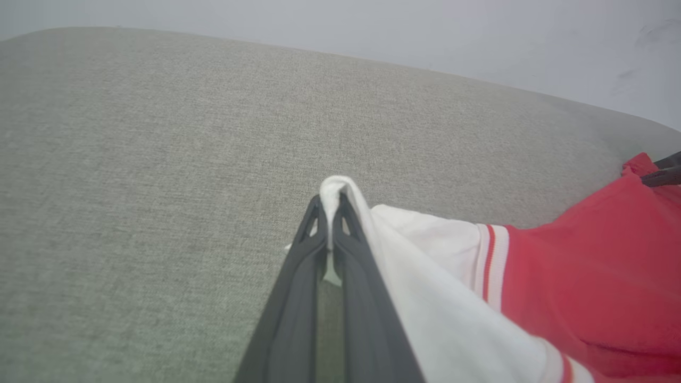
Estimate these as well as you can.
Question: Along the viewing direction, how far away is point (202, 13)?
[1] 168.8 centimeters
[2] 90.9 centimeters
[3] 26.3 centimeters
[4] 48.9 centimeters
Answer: [4] 48.9 centimeters

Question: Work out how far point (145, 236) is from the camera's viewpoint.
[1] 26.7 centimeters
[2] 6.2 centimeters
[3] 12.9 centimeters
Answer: [3] 12.9 centimeters

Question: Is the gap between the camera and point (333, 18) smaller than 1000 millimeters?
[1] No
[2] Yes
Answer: [2] Yes

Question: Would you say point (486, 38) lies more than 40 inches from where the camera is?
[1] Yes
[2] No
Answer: [2] No

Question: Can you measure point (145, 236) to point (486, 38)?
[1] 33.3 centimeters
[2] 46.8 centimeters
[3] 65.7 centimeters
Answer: [3] 65.7 centimeters

